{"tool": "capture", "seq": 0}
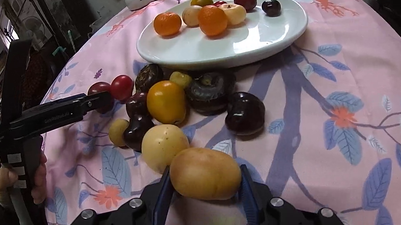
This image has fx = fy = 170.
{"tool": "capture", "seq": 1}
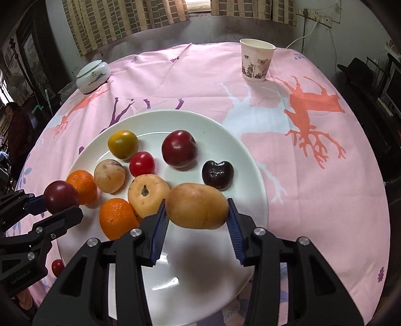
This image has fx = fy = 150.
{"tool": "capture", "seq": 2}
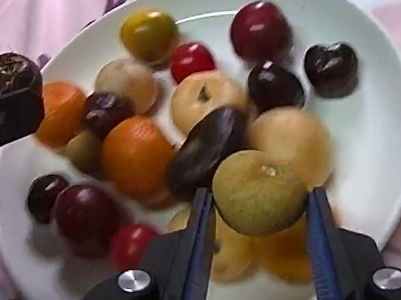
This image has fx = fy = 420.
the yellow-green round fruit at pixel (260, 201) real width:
0.03 metres
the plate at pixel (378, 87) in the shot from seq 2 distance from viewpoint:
0.22 metres
